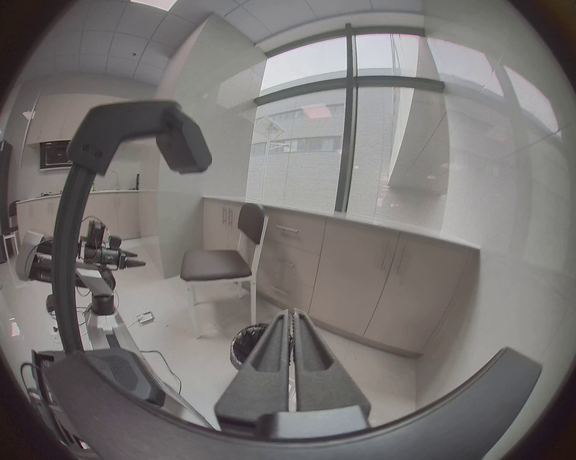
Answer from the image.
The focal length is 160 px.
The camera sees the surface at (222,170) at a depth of 60.3 in.
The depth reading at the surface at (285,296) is 40.8 in.
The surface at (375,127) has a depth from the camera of 40.7 in.
